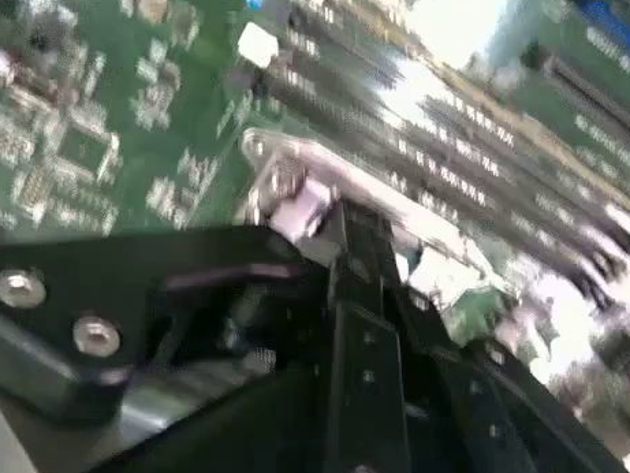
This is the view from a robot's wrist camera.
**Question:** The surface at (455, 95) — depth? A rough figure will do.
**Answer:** 168mm.

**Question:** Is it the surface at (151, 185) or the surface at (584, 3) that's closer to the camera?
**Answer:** The surface at (584, 3).

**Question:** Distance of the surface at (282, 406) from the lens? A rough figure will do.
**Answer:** 80mm.

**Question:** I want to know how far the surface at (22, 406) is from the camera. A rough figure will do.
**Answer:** 69mm.

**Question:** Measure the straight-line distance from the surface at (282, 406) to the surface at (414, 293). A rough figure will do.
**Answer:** 63mm.

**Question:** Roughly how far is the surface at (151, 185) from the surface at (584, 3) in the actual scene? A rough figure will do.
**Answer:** 143mm.

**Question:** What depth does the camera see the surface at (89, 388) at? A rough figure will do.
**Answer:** 67mm.

